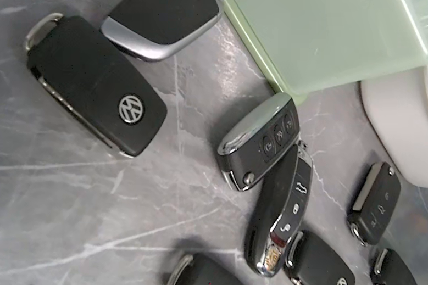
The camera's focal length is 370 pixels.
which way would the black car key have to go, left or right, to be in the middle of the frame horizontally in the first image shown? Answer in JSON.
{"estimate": "right"}
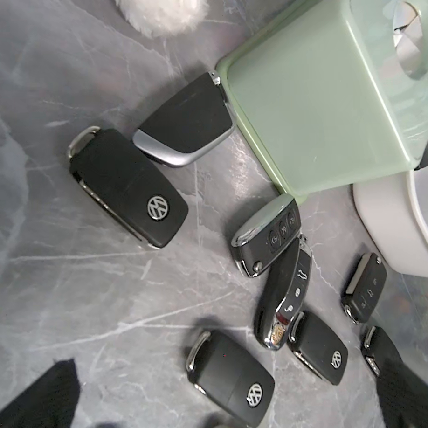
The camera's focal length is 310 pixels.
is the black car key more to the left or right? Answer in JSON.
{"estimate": "left"}
